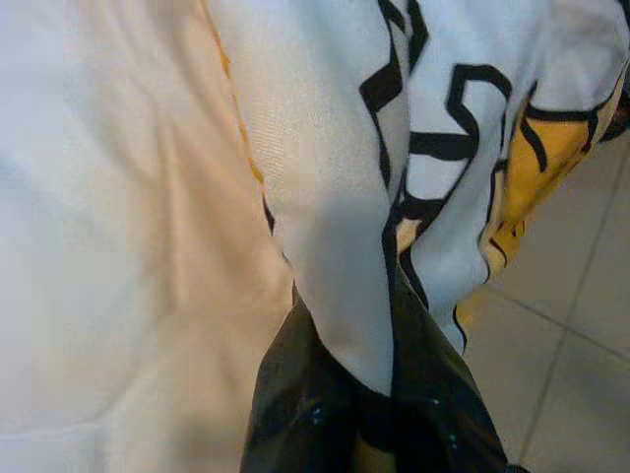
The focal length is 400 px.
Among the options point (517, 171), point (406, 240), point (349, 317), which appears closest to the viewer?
point (349, 317)

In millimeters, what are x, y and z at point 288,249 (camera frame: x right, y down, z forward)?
(-5, 2, 62)

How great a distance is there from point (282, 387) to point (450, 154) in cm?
7.9

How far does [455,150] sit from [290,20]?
6.5cm

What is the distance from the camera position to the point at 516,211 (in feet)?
0.543

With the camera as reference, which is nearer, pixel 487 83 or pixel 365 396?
pixel 365 396

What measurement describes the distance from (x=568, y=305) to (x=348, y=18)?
2.670 ft

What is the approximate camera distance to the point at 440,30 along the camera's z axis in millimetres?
109

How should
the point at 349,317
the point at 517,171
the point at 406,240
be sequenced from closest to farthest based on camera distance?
1. the point at 349,317
2. the point at 406,240
3. the point at 517,171

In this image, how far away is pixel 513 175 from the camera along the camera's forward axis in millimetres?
159

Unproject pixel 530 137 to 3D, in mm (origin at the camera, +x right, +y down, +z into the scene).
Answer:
(83, -40, 157)

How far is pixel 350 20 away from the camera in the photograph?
7.0cm

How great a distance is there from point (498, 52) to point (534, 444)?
0.718 meters

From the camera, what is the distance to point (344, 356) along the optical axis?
61mm

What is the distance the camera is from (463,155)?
0.112 metres

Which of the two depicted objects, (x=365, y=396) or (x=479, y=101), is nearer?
(x=365, y=396)

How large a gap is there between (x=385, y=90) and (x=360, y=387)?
0.174 ft

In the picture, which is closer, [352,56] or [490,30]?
[352,56]

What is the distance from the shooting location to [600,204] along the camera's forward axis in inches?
31.88

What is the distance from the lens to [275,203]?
2.46 inches

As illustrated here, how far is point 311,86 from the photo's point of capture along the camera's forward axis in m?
0.060

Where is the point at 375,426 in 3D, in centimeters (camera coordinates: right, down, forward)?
(0.9, 2.8, 6.1)
